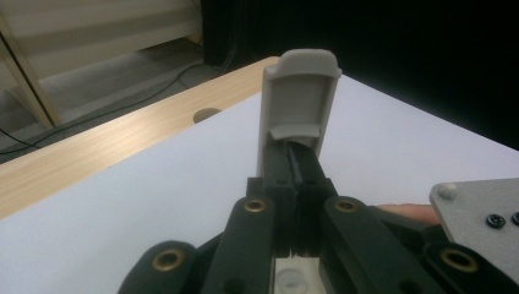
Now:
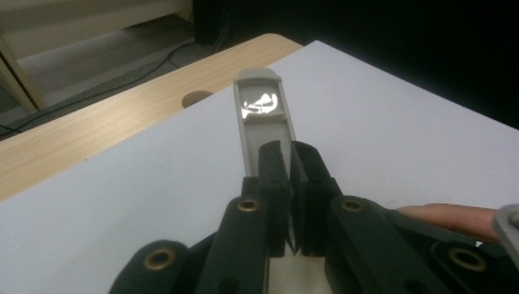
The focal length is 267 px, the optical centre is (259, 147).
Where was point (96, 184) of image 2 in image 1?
[114, 190]
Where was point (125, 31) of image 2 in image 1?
[138, 53]
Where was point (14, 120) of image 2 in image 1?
[31, 136]
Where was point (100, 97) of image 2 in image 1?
[113, 115]
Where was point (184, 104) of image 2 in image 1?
[195, 120]
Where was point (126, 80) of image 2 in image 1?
[138, 98]
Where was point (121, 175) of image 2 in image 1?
[137, 183]
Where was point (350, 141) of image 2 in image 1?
[347, 155]
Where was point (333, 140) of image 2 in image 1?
[331, 154]
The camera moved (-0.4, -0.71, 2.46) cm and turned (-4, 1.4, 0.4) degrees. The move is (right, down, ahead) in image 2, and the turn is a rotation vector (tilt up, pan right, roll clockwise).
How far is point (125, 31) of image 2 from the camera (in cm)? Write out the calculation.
Match in image 1: (138, 53)
Lens distortion: small
With the camera's turn undone = (138, 53) rotated by (4, -1.4, -0.4) degrees = (126, 31)
Parallax in x = 126 - 125 = 1 px, too small to triangulate
Depth by eye ~ 176.7 cm
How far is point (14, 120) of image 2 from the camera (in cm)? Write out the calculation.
Match in image 1: (31, 136)
Lens distortion: small
With the camera's turn undone = (31, 136) rotated by (4, -1.4, -0.4) degrees = (18, 118)
Parallax in x = 18 - 14 = 4 px, too small to triangulate
Depth by eye ~ 116.5 cm
